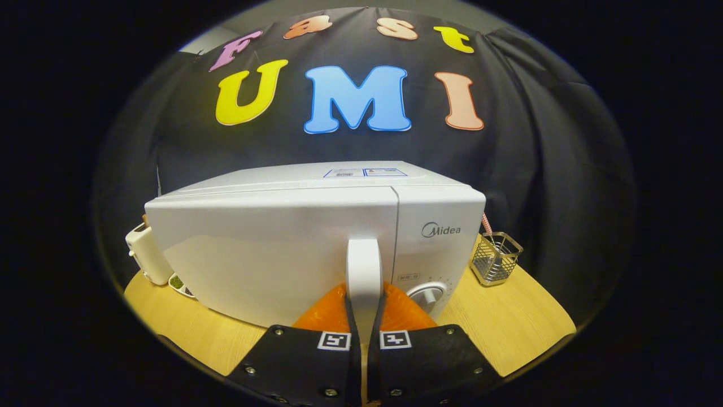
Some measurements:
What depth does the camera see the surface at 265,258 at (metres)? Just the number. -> 0.128
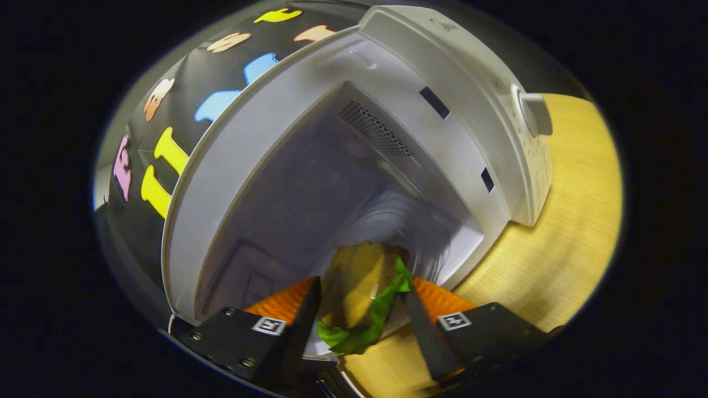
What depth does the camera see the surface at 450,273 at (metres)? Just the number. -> 0.133
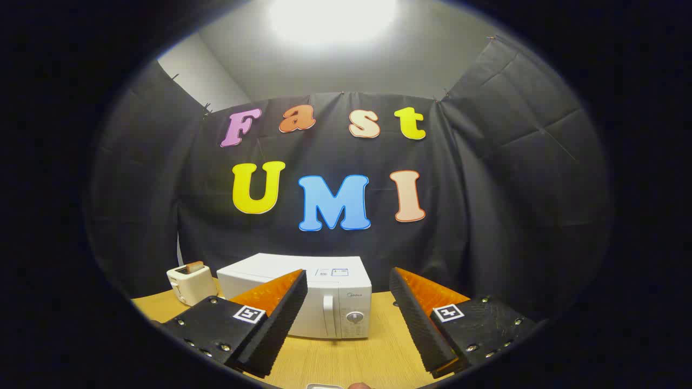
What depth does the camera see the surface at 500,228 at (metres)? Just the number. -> 0.547
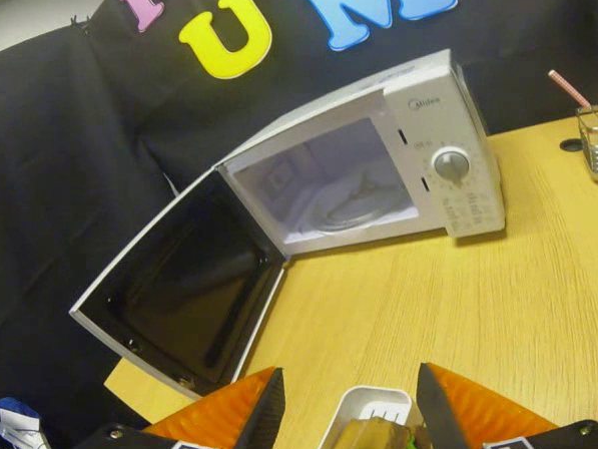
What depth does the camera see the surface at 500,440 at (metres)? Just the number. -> 0.060
